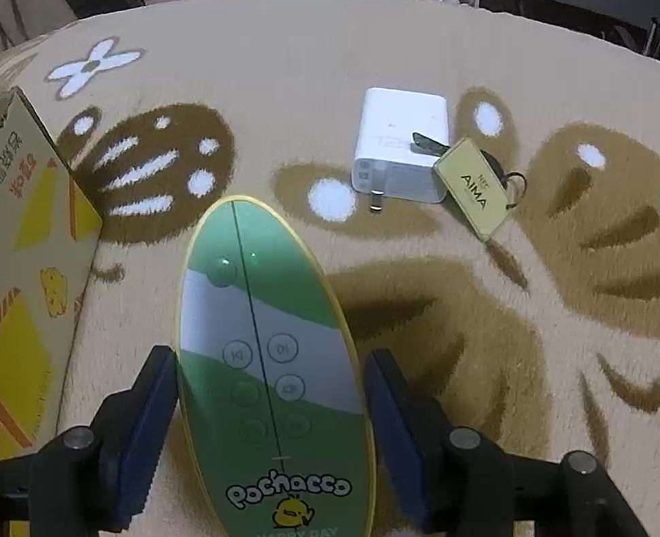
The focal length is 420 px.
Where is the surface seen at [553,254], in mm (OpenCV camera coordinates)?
(122, -6, 205)

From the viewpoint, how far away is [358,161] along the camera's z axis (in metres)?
0.21

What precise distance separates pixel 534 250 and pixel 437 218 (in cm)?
5.7

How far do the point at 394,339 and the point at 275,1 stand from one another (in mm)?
342

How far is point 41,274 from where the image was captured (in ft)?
0.54

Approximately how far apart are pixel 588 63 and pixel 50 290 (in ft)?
1.44

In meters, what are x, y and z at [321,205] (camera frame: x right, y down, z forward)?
(-0.004, -0.034, 0.226)

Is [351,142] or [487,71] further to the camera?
[487,71]

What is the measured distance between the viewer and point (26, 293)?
153 millimetres

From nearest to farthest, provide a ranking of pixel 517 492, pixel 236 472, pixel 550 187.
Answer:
pixel 517 492 → pixel 236 472 → pixel 550 187

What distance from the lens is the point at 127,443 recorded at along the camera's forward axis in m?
0.07

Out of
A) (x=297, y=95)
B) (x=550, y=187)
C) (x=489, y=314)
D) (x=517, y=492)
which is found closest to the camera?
(x=517, y=492)

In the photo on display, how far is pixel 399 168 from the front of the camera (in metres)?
0.21

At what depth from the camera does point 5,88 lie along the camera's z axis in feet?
1.12

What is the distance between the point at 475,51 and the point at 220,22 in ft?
0.75

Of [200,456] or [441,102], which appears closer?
[200,456]

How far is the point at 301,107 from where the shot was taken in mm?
262

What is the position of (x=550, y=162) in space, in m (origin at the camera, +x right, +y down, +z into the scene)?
(0.141, -0.064, 0.233)

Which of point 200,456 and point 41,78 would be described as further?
point 41,78

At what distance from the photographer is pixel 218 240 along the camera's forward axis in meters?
0.12

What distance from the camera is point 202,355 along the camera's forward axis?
0.382 feet

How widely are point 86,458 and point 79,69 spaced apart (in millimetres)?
388

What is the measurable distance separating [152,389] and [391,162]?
16.0cm
